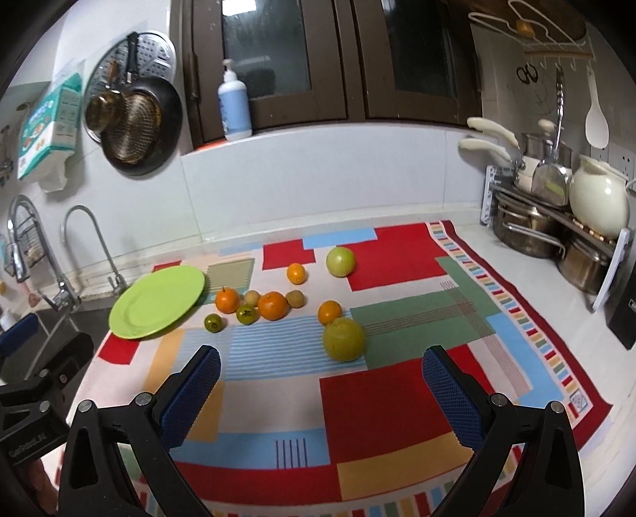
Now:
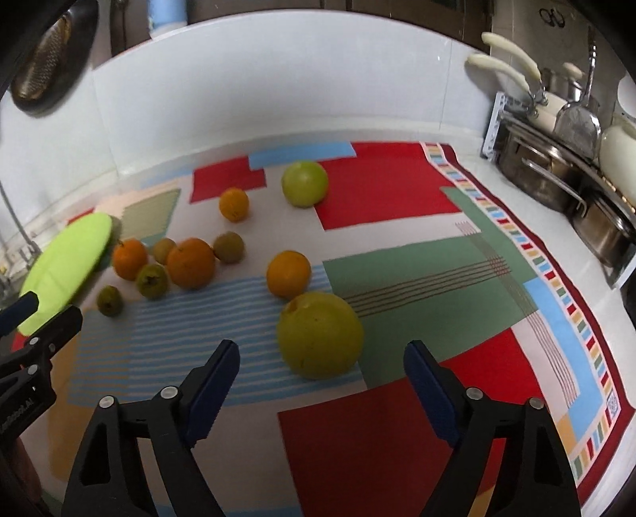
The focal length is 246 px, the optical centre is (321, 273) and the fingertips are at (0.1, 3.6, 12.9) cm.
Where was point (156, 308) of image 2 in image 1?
[248, 329]
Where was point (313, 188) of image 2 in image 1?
[345, 265]
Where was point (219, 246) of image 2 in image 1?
[289, 297]
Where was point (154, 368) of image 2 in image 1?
[245, 360]
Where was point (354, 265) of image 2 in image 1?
[368, 310]
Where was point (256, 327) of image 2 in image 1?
[311, 340]
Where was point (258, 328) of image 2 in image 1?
[312, 340]
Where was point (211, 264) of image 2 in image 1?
[284, 307]
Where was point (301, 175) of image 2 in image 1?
[337, 257]
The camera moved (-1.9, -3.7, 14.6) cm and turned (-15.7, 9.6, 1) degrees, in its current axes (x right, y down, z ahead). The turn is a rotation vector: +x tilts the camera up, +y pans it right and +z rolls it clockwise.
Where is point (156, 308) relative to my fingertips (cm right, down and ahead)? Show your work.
In image 1: (248, 329)
Lens distortion: too large to triangulate
Depth by eye ≈ 17.0 cm
Right of the camera ≈ -13.8 cm
Down from the camera ≈ 2.9 cm
Offset = (right, down, depth) − fingertips = (-13.8, 2.9, 17.0) − (0.1, 3.6, 12.9) = (-13.9, -0.7, 4.1) cm
Would closing now pinch that exact spot? no
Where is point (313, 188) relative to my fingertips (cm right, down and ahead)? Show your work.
In image 1: (345, 265)
Lens distortion: too large to triangulate
Depth by eye ≈ 23.3 cm
Right of the camera ≈ -0.9 cm
Down from the camera ≈ -8.4 cm
Offset = (right, down, depth) − fingertips = (-0.9, -8.4, 23.3) − (0.1, 3.6, 12.9) = (-1.0, -12.0, 10.4) cm
Would closing now pinch that exact spot? no
